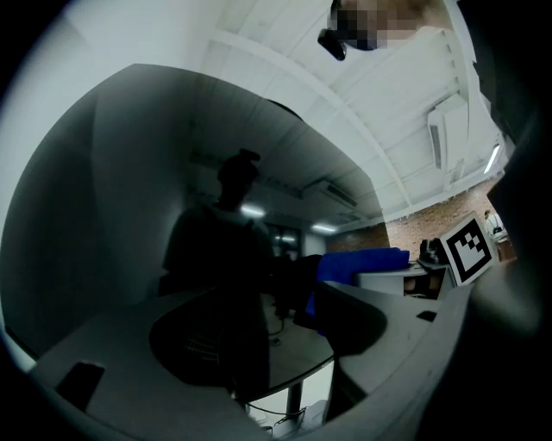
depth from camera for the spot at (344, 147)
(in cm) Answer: 183.4 cm
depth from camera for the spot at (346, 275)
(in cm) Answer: 17.6 cm
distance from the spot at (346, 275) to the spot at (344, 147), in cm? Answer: 231.2 cm
